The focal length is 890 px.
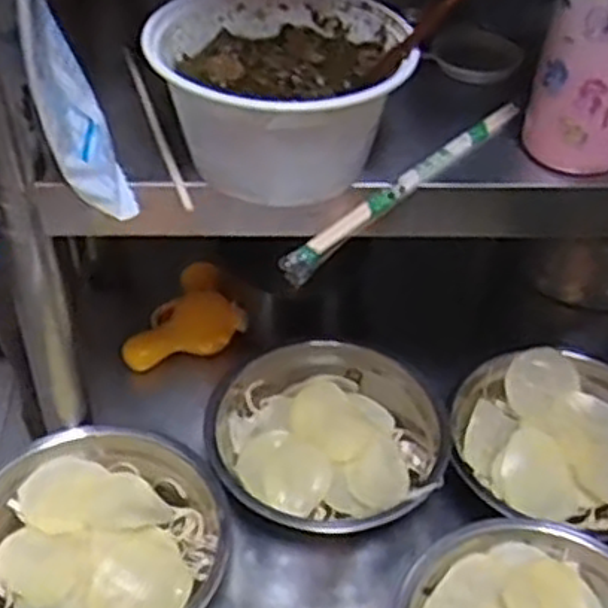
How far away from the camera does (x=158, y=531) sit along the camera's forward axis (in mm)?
664

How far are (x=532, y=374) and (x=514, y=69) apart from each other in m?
0.271

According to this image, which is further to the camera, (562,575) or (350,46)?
(562,575)

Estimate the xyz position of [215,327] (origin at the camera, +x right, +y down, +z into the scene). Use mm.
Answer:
(-81, 21, 823)

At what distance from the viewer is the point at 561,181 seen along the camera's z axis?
22.78 inches

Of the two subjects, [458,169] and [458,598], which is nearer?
[458,169]

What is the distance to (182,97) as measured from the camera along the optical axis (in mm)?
505

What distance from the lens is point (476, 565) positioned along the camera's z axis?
2.135 feet

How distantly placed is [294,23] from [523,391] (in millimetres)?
372

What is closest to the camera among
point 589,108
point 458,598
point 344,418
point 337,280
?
point 589,108

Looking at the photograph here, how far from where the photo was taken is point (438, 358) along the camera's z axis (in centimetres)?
86.1

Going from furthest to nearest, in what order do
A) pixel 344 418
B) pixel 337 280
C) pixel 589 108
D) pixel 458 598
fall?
1. pixel 337 280
2. pixel 344 418
3. pixel 458 598
4. pixel 589 108

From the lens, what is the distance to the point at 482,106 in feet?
2.158

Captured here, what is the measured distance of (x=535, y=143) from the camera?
0.592m

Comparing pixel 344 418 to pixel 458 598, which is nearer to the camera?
pixel 458 598

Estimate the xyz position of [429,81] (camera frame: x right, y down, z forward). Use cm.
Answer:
(9.4, -16.6, 66.1)

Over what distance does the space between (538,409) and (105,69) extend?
1.554 ft

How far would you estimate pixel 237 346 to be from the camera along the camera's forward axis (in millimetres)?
864

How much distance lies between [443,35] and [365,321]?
0.292 meters

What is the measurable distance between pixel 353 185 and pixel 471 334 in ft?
1.072

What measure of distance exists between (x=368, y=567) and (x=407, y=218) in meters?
0.282

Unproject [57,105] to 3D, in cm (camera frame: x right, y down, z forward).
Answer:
(-14.2, -11.4, 51.3)

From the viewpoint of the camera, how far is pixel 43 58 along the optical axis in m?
0.515
